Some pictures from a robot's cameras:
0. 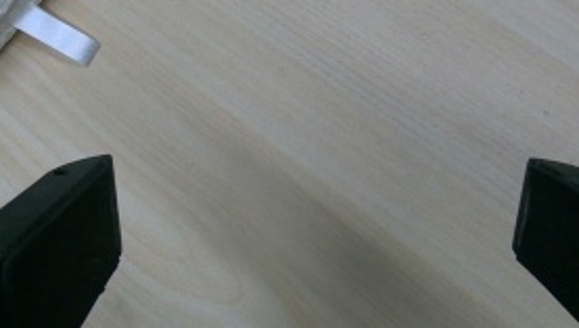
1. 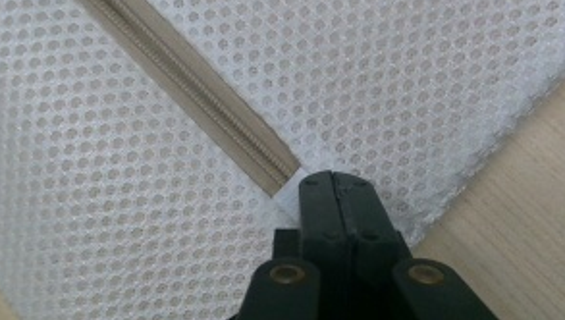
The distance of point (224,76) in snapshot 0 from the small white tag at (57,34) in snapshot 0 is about 2.6 inches.
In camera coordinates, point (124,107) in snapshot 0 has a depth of 6.4 inches.
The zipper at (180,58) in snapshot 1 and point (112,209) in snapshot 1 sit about 1.9 inches from each other.
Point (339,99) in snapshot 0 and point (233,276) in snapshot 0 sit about 2.8 inches from each other.
